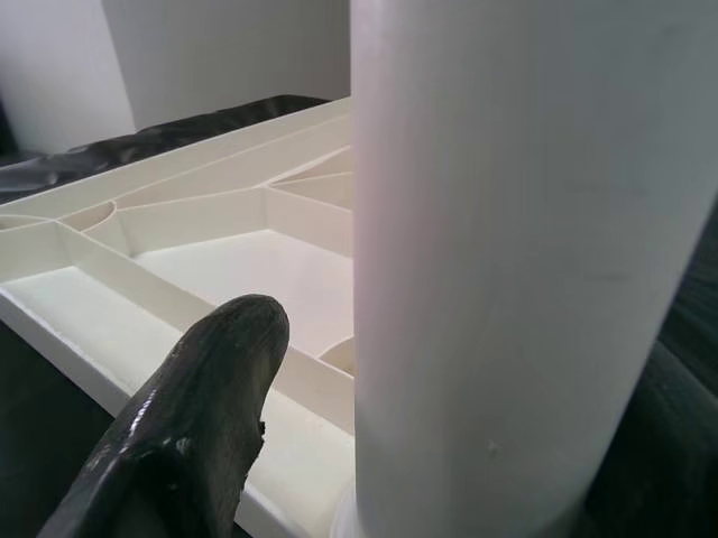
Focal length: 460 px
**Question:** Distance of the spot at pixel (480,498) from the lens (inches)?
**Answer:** 2.5 in

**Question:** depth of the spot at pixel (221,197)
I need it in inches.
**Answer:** 11.4 in

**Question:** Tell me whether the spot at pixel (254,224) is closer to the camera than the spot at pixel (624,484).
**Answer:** no

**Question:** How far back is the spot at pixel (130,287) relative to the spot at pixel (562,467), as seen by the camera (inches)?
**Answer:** 6.0 in

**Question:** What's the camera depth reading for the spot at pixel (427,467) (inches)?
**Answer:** 2.5 in

